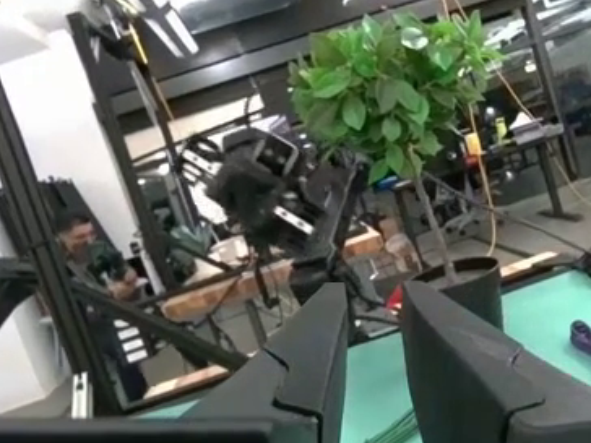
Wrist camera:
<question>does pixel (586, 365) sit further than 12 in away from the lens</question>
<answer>yes</answer>
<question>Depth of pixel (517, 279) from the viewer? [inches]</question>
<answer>From the lens, pixel (517, 279) is about 31.0 in away.</answer>
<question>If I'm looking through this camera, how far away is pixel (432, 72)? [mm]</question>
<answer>Looking through the camera, pixel (432, 72) is about 525 mm away.</answer>
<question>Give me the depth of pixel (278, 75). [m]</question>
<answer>From the lens, pixel (278, 75) is about 4.507 m away.</answer>
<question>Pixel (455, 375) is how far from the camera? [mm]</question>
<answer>Looking through the camera, pixel (455, 375) is about 71 mm away.</answer>
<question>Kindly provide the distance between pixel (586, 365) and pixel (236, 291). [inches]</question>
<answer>Pixel (586, 365) and pixel (236, 291) are 51.8 in apart.</answer>
